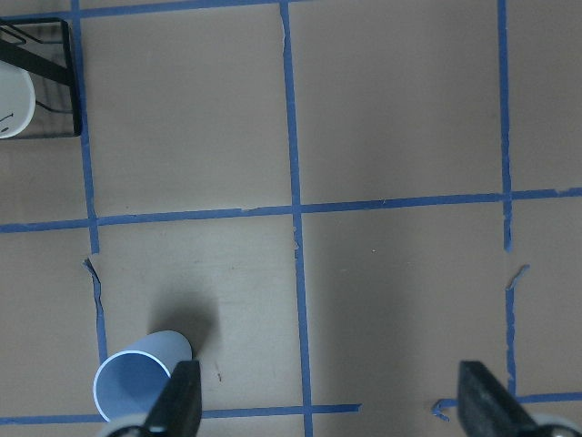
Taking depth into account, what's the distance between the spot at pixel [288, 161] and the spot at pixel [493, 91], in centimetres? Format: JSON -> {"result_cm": 24.4}
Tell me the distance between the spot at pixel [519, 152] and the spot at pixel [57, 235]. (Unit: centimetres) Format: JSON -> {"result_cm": 54.5}
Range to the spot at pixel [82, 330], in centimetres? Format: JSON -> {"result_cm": 50.6}
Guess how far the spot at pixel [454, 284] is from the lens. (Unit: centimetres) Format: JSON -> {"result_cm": 48.9}
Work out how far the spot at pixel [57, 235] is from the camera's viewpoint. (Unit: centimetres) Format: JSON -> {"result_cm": 49.9}
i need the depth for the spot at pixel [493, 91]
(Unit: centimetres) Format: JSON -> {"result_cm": 47.5}
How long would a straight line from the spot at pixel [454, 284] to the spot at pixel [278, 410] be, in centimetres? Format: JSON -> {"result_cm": 25.5}
